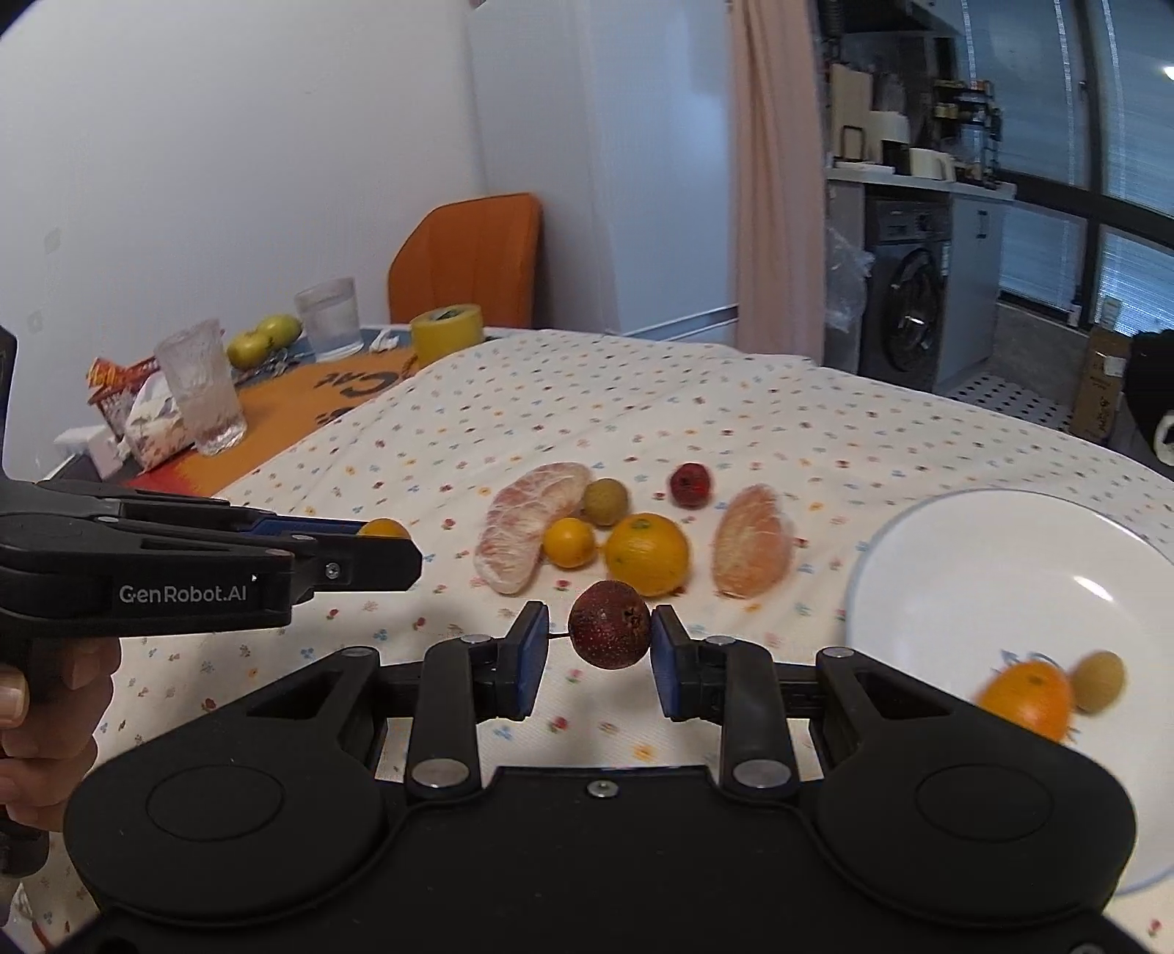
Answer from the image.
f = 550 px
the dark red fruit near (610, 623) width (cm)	2.3
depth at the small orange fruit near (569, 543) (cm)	26.3
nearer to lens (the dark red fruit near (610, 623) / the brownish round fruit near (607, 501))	dark red fruit
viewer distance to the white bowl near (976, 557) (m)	0.213
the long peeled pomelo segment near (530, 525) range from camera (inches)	10.9
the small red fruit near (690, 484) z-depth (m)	0.299
